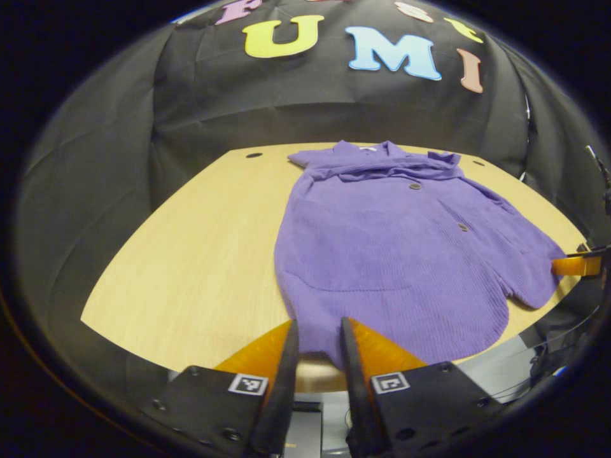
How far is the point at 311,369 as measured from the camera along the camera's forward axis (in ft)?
0.40

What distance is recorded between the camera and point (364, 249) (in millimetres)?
230

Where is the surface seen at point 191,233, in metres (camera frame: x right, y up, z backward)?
(-0.182, -0.007, -0.291)

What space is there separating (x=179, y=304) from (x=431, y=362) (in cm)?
25.4

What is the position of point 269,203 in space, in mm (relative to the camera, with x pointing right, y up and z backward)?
(-64, 52, -352)

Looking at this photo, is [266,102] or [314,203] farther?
[266,102]

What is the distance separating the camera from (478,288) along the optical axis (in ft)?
0.50

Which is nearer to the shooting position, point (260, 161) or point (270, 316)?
point (270, 316)

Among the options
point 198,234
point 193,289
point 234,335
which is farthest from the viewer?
point 198,234

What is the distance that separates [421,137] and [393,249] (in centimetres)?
77.4

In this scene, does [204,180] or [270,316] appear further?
[204,180]

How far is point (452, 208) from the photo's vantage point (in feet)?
0.93

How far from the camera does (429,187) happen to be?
35.4 cm

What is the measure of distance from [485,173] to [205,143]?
1175mm

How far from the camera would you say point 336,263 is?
215mm

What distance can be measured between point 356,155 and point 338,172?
0.650ft

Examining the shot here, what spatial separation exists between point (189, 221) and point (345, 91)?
74.1cm

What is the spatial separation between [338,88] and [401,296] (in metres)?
0.82

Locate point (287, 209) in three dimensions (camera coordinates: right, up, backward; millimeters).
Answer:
(-28, 34, -316)

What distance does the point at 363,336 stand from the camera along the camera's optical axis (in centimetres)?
11.1

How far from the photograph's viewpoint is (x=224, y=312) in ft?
0.57

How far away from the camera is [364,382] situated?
0.06 m

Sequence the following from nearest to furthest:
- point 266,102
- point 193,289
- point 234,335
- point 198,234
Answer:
point 234,335 < point 193,289 < point 198,234 < point 266,102
